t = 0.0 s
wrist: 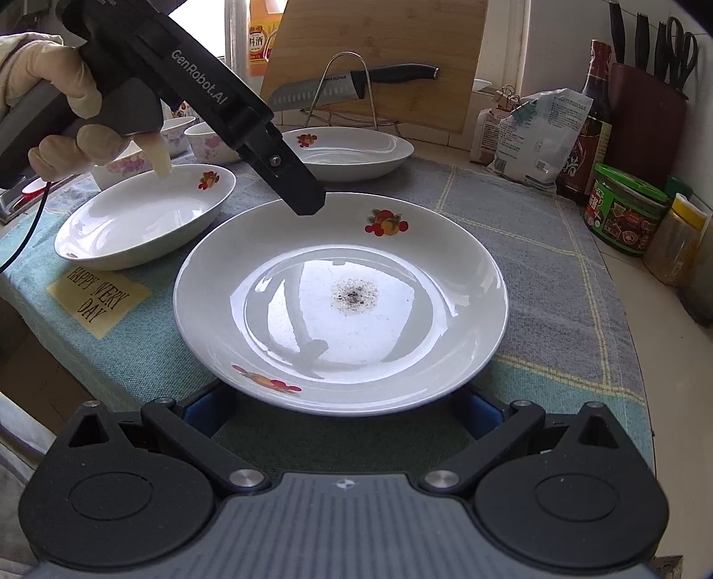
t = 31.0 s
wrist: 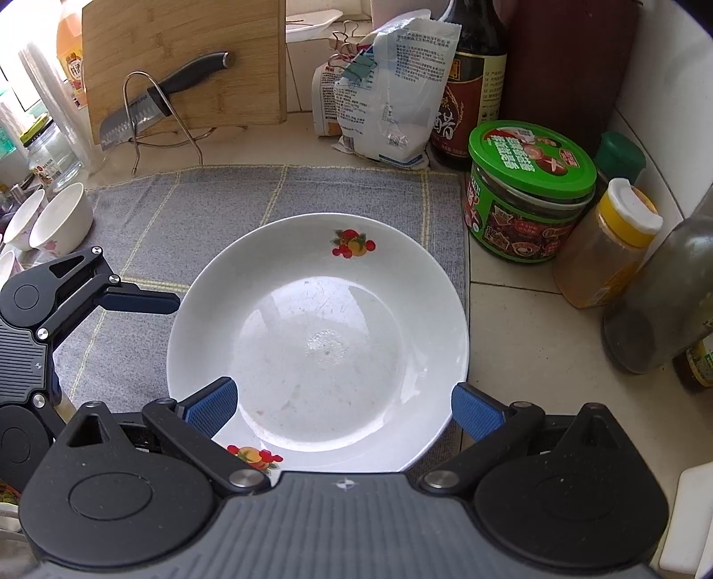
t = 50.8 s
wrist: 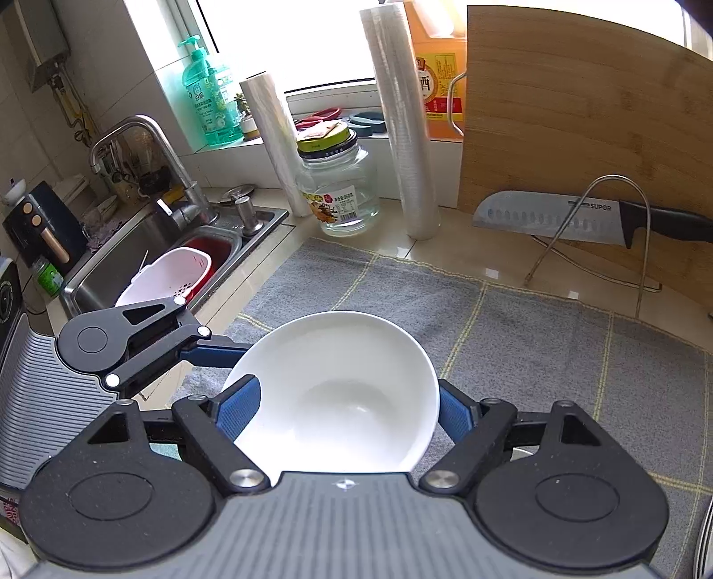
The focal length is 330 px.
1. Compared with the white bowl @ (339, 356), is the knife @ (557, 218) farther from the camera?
Yes.
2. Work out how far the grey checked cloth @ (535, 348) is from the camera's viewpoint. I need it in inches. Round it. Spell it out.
Eleven inches.
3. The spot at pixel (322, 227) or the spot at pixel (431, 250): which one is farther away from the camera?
The spot at pixel (322, 227).
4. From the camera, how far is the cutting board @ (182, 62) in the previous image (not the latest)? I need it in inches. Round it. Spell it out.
Ten inches.
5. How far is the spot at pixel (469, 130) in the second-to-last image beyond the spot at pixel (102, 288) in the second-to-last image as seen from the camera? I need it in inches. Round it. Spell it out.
Four inches.
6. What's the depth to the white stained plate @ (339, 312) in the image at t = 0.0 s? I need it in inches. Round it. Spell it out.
Seven inches.
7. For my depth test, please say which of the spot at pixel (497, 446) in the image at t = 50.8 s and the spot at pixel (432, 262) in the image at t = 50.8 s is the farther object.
The spot at pixel (432, 262) in the image at t = 50.8 s.
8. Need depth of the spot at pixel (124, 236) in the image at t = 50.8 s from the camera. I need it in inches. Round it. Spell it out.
Thirty-two inches.
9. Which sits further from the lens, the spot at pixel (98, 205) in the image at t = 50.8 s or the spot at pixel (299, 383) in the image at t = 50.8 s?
The spot at pixel (98, 205) in the image at t = 50.8 s.
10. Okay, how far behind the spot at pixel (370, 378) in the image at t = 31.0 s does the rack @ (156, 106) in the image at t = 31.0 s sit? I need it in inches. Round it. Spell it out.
Four inches.
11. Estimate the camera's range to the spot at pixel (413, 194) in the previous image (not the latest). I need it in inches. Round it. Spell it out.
Eleven inches.
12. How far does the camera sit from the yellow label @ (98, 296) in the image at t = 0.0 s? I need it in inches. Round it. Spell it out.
Eight inches.
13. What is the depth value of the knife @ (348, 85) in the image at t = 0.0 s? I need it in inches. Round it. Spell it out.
Sixteen inches.
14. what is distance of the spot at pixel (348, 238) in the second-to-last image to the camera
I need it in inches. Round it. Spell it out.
Nine inches.
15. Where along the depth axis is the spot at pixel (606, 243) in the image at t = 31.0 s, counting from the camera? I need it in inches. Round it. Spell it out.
Seven inches.
